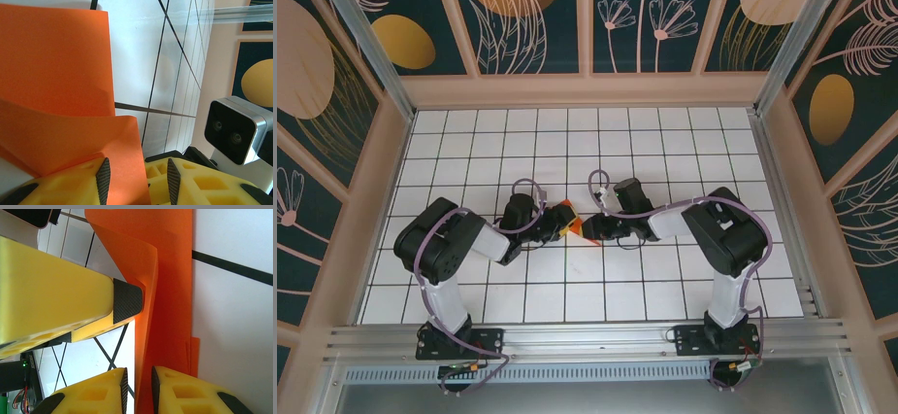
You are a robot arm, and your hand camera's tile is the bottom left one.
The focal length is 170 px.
fingertip-to-paper at x=170, y=294 displacement: 17 mm right, 39 mm up, 22 mm forward
